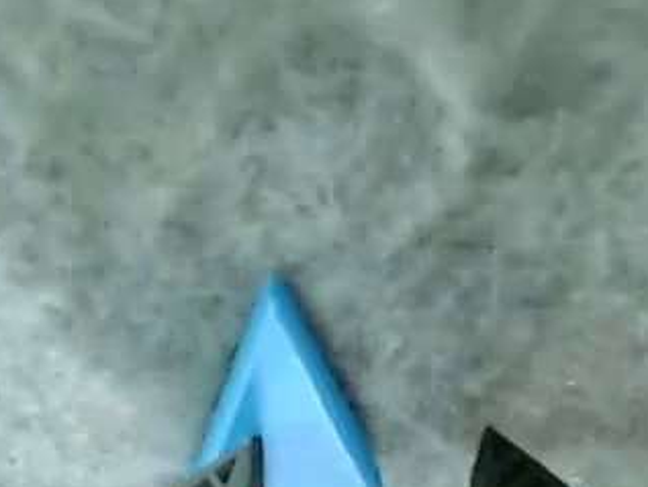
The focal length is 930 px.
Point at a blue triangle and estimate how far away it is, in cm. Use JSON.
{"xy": [289, 416], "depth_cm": 11.3}
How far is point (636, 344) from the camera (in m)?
0.123
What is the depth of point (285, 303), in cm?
11.1
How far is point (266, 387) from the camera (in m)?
0.112
